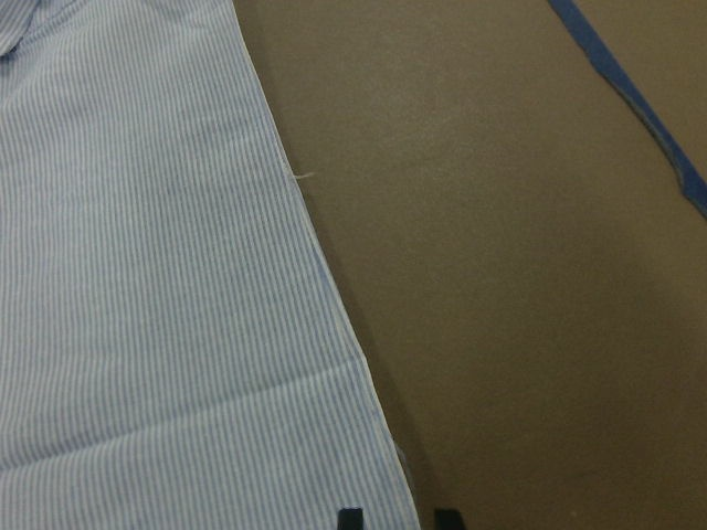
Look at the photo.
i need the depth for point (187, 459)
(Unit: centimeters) 18 centimeters
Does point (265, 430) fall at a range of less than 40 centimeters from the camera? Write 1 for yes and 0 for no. 1
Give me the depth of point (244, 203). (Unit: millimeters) 217 millimeters
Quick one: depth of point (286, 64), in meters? 0.25 meters
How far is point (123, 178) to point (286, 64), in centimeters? 9 centimeters
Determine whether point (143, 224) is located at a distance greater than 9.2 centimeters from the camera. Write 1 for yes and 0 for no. 1
